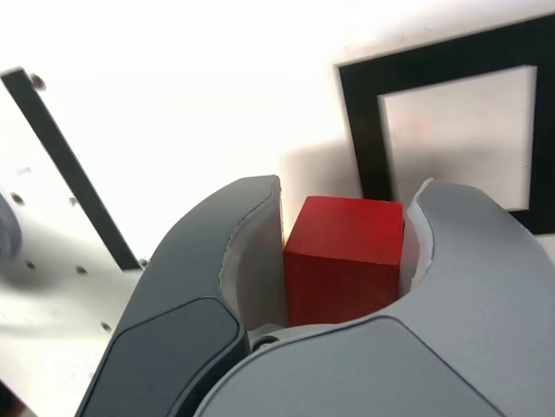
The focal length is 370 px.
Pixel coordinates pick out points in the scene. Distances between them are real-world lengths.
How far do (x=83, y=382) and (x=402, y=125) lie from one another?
1.383 feet

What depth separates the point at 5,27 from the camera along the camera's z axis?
19.9 centimetres

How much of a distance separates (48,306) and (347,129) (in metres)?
0.31

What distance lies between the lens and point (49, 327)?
14.01 inches

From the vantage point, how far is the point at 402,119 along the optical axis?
0.578 feet

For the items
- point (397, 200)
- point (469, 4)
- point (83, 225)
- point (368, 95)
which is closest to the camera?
point (469, 4)

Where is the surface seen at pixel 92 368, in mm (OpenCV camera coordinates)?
(-192, 165, 380)

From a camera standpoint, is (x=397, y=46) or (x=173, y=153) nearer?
(x=397, y=46)

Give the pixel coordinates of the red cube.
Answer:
(344, 256)

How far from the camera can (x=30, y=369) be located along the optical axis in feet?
1.36

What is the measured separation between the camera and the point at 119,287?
0.972 ft

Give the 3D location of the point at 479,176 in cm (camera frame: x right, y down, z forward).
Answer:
(10.0, -1.6, 18.2)

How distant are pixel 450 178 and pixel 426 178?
0.01 meters

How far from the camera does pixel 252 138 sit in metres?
0.20

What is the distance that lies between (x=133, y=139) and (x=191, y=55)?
2.53 inches

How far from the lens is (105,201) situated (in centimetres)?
25.0

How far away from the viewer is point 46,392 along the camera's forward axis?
0.44 m

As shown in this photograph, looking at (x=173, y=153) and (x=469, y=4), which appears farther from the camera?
(x=173, y=153)
